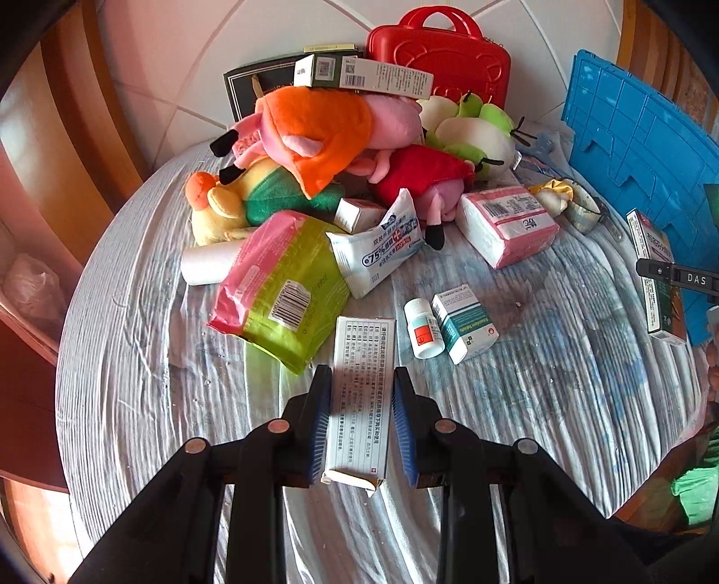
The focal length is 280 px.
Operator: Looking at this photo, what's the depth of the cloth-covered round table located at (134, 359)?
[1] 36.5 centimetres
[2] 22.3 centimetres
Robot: 2
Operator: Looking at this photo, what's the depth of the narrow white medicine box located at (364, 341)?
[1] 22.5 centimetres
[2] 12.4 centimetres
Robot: 2
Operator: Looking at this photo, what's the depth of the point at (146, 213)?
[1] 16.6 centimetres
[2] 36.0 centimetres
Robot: 2
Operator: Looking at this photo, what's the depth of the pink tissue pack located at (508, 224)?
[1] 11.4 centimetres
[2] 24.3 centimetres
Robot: 2
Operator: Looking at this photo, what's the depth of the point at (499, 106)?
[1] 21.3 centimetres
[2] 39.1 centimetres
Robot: 2
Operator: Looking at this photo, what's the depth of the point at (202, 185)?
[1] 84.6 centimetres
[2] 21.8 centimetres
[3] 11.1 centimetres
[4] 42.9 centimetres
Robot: 2
